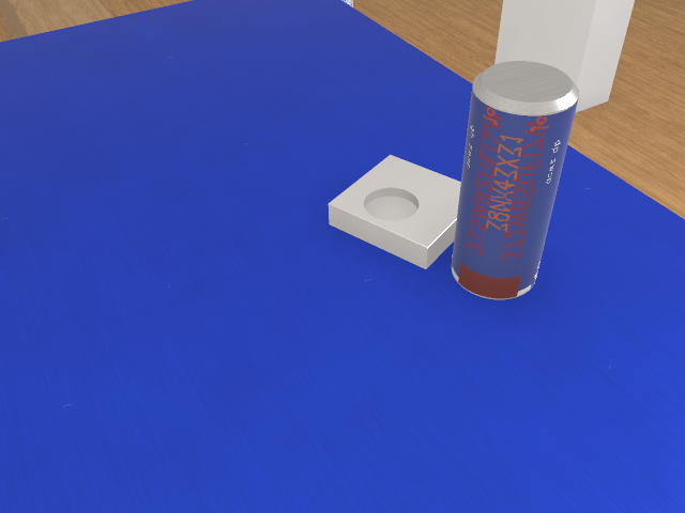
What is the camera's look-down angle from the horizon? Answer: ~41 deg
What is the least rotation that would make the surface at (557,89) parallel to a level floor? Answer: ~0 deg
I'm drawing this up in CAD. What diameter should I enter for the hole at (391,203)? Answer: ~4 centimeters
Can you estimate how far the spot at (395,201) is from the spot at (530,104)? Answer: ~16 centimeters
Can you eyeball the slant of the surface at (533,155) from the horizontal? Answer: ~90 deg
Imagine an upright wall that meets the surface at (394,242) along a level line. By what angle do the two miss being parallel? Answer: ~0 deg
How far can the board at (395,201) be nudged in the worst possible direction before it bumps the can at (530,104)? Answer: ~1 centimeter
